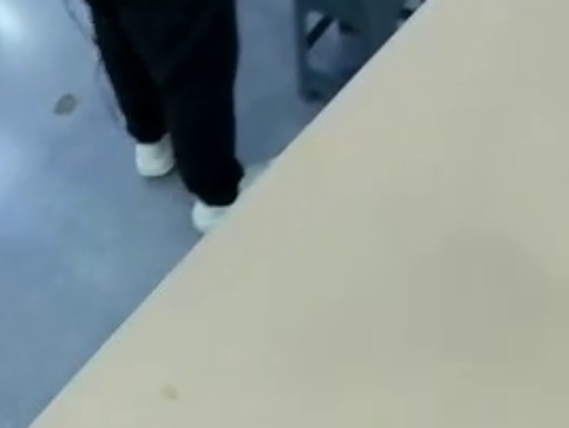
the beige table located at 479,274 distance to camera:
3 feet
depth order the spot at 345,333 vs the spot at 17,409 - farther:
The spot at 17,409
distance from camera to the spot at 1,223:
7 feet
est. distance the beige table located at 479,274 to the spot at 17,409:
5 feet
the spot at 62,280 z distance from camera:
7 feet
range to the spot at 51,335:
6 feet
